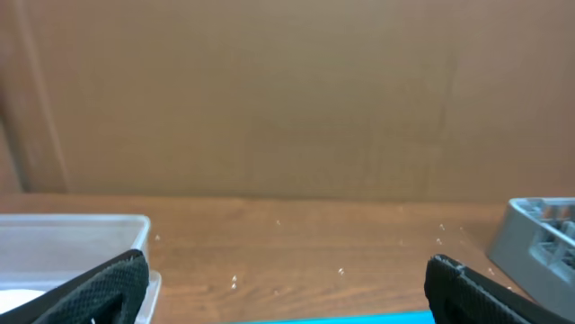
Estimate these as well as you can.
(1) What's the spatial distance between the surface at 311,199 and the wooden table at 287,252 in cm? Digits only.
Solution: 19.3
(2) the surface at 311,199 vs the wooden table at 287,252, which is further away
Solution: surface at 311,199
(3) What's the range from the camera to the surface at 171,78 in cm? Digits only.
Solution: 54.7
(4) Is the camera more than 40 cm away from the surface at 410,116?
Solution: yes
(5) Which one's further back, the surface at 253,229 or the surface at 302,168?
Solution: surface at 302,168
